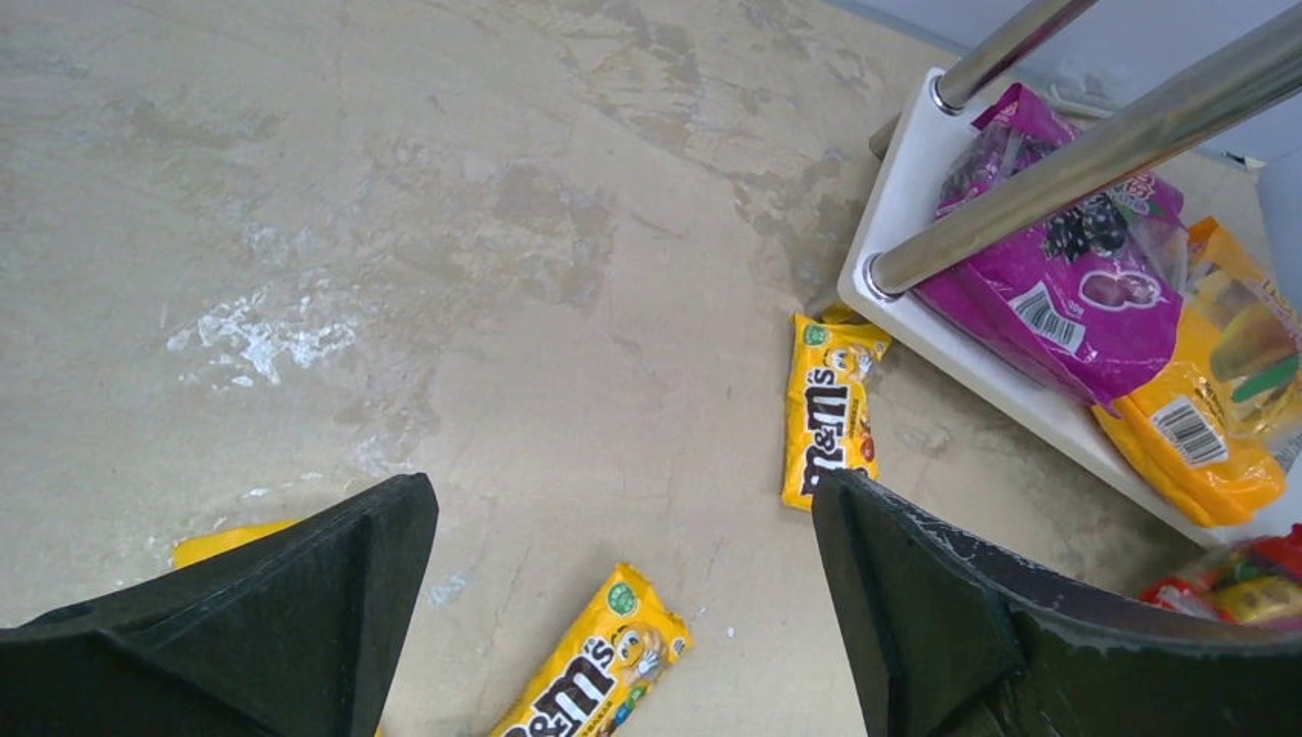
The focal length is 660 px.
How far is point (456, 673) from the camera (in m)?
0.31
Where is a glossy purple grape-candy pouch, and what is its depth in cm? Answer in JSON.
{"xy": [1064, 298], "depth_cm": 36.7}
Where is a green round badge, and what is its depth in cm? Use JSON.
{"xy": [621, 599], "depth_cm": 32.3}
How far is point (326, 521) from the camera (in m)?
0.11
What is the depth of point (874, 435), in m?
0.43
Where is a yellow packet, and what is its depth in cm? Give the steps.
Position in the image: (839, 352)
Edge pixels: (787, 410), (868, 418)
Size in pixels = √((868 − 787)² + (418 − 410)²) = 81 px
Physical size ≈ 4.8 cm
Depth = focal length × physical size ÷ size in pixels = 660 × 4.8 ÷ 81 = 39.1 cm
